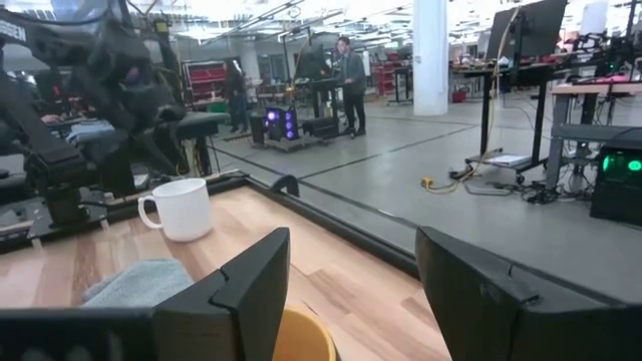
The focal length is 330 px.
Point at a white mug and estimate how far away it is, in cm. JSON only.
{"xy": [179, 197], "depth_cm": 51.6}
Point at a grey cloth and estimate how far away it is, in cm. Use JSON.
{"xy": [138, 287], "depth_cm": 38.6}
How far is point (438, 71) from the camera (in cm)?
553.0
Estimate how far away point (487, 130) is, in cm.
342.8
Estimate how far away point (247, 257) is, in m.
0.082
